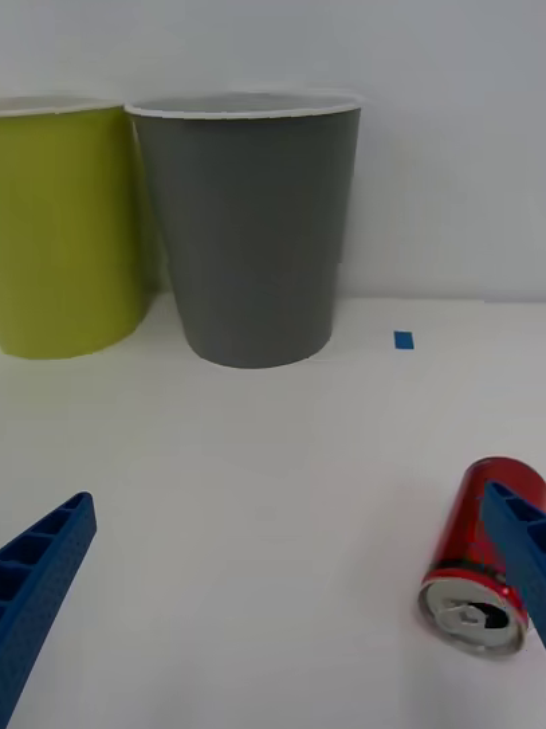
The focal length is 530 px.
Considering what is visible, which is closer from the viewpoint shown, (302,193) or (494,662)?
(494,662)

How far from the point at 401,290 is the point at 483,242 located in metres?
0.11

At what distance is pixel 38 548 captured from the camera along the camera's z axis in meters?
0.13

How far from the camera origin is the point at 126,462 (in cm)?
40.0

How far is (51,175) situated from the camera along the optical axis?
432mm

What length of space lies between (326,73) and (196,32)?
0.14 meters

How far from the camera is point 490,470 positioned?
1.032 ft

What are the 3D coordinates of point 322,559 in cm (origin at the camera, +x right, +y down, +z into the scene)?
(3.0, 11.9, 32.3)

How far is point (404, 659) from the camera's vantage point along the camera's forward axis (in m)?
0.27

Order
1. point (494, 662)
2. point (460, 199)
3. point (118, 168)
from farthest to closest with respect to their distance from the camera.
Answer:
point (460, 199) > point (118, 168) > point (494, 662)

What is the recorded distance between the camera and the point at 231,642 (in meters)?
0.28

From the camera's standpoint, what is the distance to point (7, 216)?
441mm

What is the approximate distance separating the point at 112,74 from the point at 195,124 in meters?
0.24

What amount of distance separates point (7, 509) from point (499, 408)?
0.39 m

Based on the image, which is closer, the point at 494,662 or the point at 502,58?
the point at 494,662

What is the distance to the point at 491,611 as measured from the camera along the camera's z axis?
0.26 metres

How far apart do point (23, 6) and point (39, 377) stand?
14.59 inches

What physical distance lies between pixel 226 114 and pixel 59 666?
0.35m

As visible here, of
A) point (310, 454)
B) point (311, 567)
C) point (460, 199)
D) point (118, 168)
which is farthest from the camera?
point (460, 199)

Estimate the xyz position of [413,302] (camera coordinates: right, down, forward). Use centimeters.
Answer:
(17.0, -7.5, 63.1)

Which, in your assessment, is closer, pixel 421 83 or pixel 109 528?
pixel 109 528

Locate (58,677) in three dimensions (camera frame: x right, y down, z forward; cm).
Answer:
(-10.7, 15.6, 26.7)

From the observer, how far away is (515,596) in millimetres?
245
